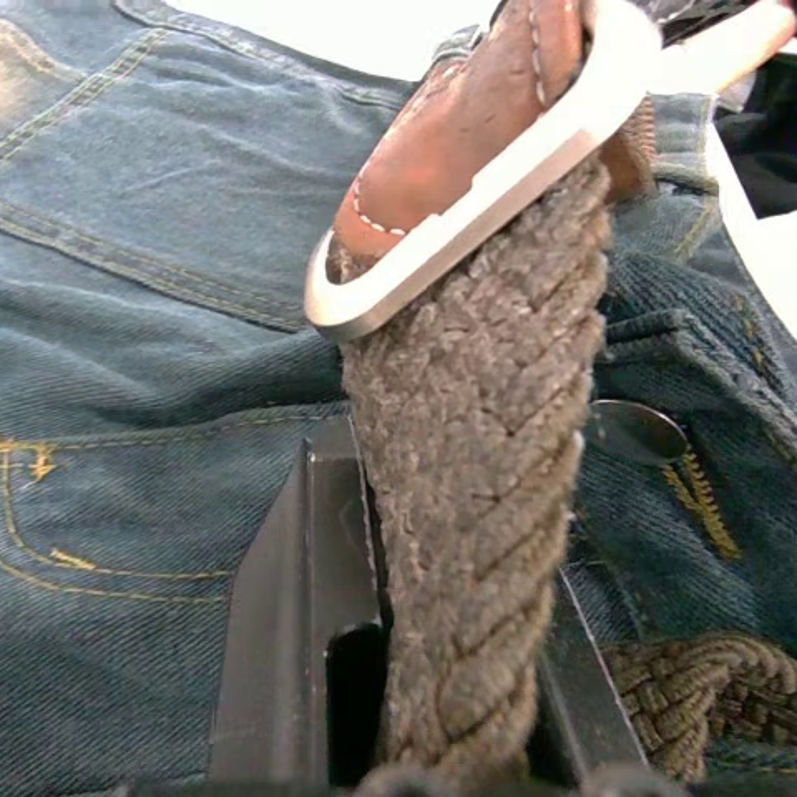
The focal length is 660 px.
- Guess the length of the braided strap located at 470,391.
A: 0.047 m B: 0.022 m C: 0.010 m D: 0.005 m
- A
